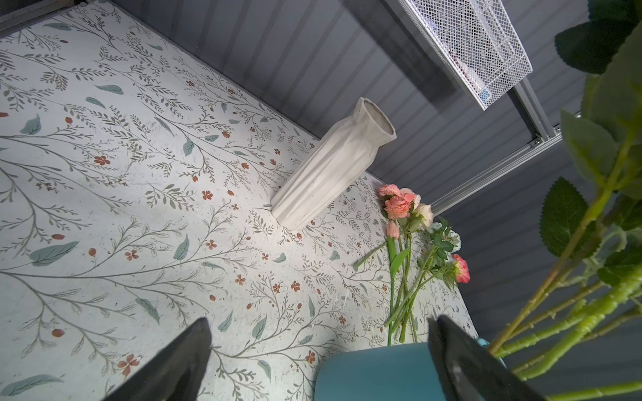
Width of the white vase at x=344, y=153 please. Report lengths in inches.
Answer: Somewhere near 2.8 inches.
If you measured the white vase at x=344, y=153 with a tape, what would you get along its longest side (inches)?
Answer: About 9.6 inches, I think.
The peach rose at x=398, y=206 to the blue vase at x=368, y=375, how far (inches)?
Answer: Roughly 18.8 inches in a straight line.
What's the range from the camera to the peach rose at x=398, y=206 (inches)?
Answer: Roughly 26.1 inches.
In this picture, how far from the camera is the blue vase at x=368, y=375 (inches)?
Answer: I'd say 9.9 inches.
